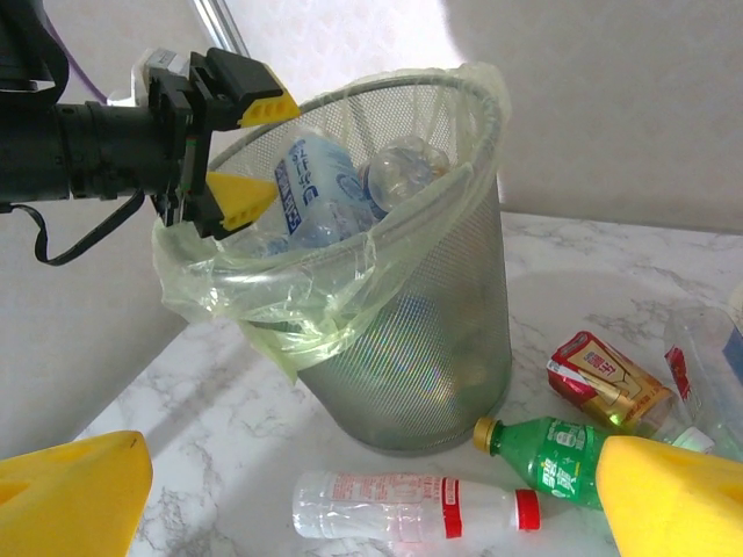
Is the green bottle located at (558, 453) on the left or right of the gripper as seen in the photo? right
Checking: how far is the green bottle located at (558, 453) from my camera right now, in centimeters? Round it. 35
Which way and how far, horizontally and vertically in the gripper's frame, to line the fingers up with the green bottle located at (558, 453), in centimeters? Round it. 14 right / 20 down
